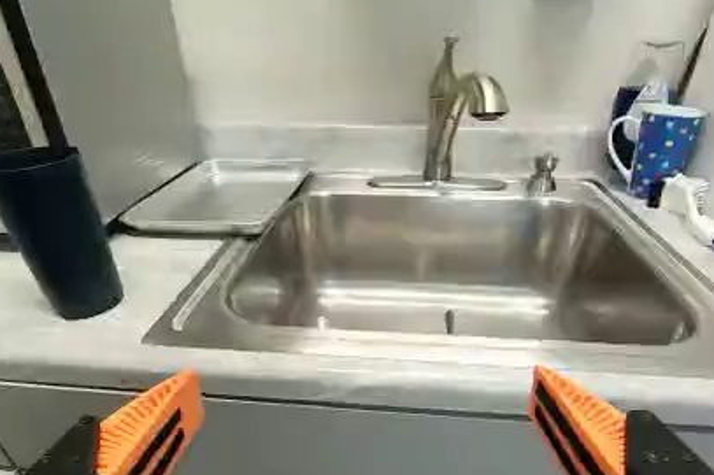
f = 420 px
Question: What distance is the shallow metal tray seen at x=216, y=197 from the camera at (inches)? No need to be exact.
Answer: About 30 inches.

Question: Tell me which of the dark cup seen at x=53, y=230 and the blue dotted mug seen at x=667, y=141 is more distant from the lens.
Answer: The blue dotted mug lies farther out.

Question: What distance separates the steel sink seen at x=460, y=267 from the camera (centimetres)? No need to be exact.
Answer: Estimated at 82 centimetres.

